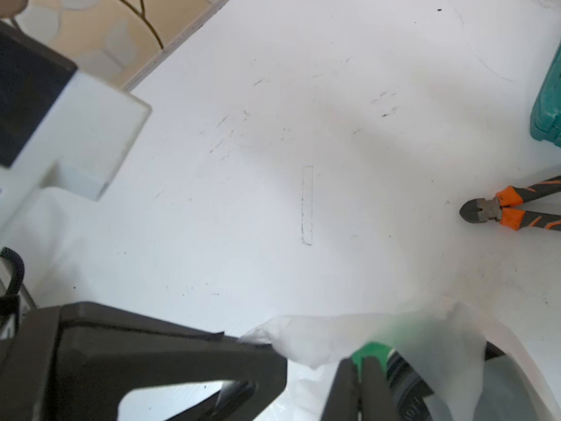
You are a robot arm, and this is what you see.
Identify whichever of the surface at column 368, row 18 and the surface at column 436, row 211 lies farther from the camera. the surface at column 368, row 18
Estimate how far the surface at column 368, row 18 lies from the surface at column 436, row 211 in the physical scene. about 276 millimeters
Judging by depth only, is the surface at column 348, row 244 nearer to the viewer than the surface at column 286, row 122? yes
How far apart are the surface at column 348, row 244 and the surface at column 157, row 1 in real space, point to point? about 467 millimeters
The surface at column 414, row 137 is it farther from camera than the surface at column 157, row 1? no
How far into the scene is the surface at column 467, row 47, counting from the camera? about 395 millimeters
